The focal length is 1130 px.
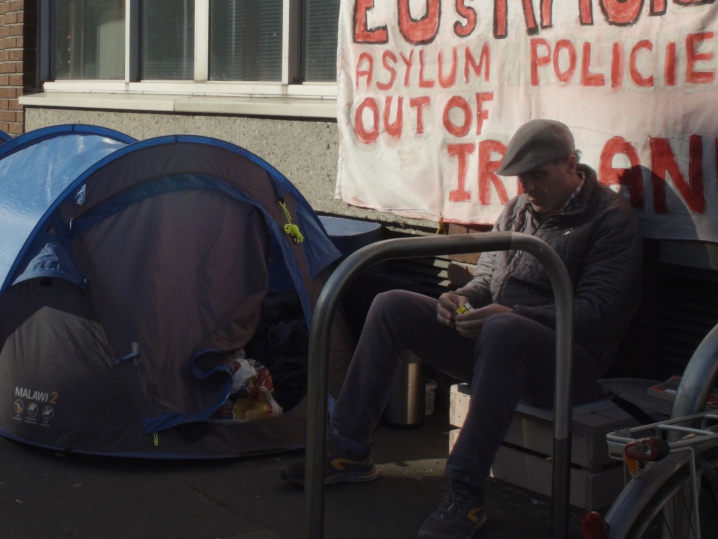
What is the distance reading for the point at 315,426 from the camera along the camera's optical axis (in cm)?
304

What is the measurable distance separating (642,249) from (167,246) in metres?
1.97

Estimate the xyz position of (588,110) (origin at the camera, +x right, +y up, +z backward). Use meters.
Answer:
(0.92, 0.64, -4.57)

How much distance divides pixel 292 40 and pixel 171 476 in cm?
303

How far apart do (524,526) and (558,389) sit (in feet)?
1.85

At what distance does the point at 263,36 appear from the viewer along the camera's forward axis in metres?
6.90

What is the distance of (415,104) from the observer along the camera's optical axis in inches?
213

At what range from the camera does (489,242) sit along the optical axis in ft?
10.9

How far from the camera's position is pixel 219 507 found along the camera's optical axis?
414 centimetres

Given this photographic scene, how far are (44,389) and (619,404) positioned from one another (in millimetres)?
2312

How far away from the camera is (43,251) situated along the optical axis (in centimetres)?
471

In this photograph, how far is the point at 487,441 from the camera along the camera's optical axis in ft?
12.6

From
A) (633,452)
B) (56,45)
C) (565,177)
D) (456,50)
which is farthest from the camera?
(56,45)

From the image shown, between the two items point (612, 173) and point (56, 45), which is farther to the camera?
point (56, 45)

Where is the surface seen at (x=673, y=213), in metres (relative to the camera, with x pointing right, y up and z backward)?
(1.18, 0.21, -4.29)

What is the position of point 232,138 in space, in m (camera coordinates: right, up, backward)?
(-0.78, 0.81, -6.92)

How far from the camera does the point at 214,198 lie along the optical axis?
4964mm

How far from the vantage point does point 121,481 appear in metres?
4.40

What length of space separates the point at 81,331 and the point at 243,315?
0.73 meters

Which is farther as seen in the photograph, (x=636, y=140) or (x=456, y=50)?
(x=456, y=50)

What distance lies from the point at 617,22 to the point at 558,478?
71.3 inches

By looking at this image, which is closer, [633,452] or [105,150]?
[633,452]

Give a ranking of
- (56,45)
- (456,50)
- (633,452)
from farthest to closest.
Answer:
(56,45) → (456,50) → (633,452)
